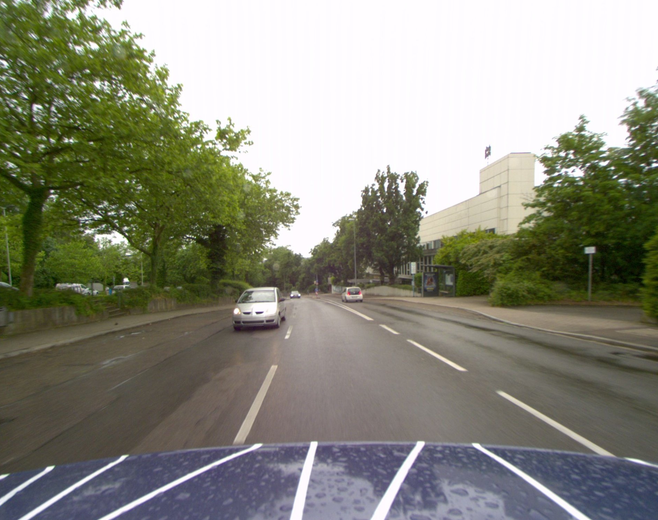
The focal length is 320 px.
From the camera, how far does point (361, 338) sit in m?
9.11

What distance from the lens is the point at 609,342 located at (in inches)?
312

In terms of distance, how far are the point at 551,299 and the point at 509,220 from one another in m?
20.3

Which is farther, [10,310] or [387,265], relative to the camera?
[387,265]

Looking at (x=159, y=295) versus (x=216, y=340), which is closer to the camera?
(x=216, y=340)

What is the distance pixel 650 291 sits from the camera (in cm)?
949

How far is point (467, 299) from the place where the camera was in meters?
24.2

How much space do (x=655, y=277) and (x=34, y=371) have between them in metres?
15.9

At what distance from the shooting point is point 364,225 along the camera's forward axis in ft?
139

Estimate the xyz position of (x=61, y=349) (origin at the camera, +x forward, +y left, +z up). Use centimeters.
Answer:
(844, 761, -254)

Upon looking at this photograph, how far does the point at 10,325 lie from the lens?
362 inches

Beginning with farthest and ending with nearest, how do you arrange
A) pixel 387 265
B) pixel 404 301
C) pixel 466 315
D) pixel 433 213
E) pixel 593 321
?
1. pixel 433 213
2. pixel 387 265
3. pixel 404 301
4. pixel 466 315
5. pixel 593 321

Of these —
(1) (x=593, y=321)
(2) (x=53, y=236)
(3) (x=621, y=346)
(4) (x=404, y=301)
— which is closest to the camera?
(3) (x=621, y=346)

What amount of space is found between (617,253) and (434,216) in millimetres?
38032

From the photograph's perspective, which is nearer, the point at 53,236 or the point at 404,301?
the point at 53,236

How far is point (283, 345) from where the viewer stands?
8.48 metres

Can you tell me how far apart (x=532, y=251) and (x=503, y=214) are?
62.7 ft

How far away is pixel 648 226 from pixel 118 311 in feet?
81.8

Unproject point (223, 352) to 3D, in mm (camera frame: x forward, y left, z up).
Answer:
(7890, 2760, -2395)

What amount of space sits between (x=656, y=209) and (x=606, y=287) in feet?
13.1

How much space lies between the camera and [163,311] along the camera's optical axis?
61.1 feet

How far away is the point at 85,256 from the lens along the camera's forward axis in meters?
54.5

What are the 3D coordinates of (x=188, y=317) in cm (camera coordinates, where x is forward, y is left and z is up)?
(1719, 797, -322)
